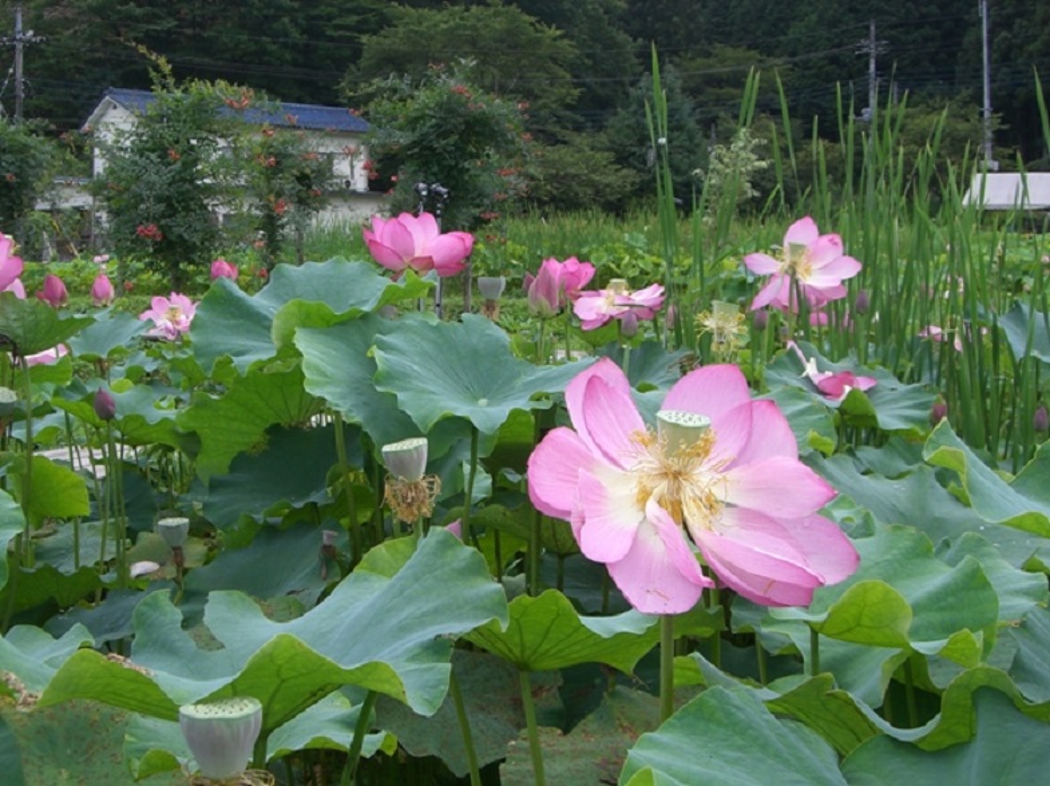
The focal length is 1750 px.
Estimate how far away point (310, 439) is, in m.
2.901
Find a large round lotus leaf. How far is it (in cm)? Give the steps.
Position in the image: (463, 373)
Edges: (377, 362), (565, 386)
Size in pixels = √((565 - 377)² + (386 - 362)²) = 190 px
Actual size ≈ 30.0 cm
Distance = focal length · actual size / size in pixels = 1750 · 30.0 / 190 = 276.3 cm
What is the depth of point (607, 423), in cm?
245.7
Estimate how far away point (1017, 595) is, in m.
2.562
